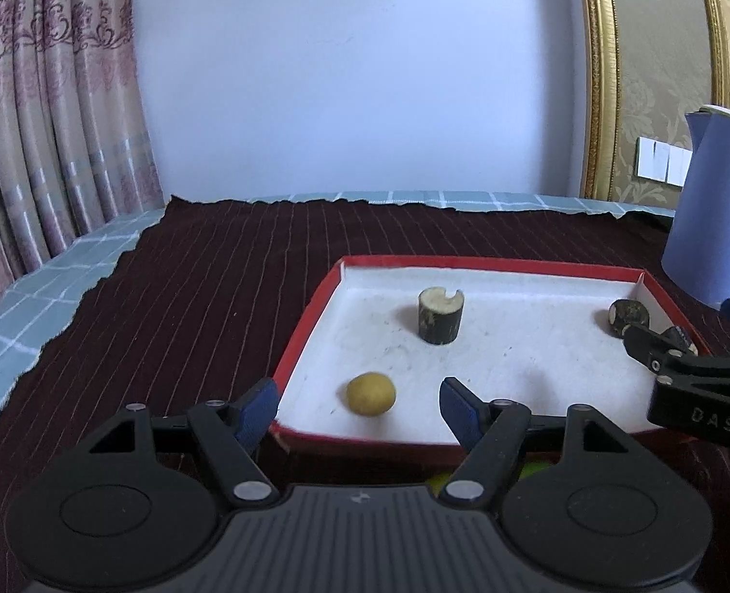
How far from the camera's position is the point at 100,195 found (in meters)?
0.84

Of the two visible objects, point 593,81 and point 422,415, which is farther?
point 593,81

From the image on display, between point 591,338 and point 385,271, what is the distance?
199 mm

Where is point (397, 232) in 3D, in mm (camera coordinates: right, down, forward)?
(42, -84, 469)

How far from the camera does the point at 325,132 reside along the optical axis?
2.815 ft

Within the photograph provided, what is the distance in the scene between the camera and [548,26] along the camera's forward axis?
1.874ft

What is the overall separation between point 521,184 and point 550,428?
858mm

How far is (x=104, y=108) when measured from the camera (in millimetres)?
783

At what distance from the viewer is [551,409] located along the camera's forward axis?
0.21 meters

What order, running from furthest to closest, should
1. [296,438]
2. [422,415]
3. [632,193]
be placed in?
1. [632,193]
2. [422,415]
3. [296,438]

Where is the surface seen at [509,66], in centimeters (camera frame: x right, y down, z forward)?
(33.3, -52.6, 65.8)

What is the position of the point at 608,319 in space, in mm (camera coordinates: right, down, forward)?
(228, 21, 282)

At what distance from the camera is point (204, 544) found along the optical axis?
44mm

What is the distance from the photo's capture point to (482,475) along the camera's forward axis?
64 millimetres

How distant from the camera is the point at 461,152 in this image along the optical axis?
80.8cm

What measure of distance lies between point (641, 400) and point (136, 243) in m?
0.70

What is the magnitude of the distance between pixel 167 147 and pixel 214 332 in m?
0.96

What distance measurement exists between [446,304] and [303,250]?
22.4 centimetres

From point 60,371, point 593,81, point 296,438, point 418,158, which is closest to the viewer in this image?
point 296,438

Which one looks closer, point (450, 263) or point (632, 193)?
point (450, 263)

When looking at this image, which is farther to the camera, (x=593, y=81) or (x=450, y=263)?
(x=593, y=81)

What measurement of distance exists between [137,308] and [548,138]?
88.1 cm

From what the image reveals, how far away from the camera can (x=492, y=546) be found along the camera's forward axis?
0.04 meters
